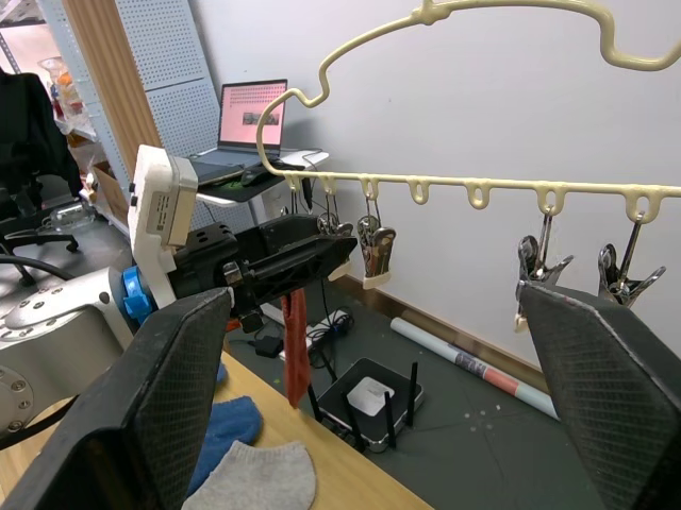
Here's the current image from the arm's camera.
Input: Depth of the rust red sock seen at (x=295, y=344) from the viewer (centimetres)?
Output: It's roughly 36.2 centimetres from the lens.
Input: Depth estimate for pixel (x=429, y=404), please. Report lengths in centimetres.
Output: Roughly 118.3 centimetres.
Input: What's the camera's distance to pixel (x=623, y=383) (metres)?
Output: About 0.067 metres.
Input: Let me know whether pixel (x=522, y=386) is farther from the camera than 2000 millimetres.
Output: no
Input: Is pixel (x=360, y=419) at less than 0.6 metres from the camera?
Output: no
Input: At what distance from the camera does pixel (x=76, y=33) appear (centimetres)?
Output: 40.7 centimetres or so.
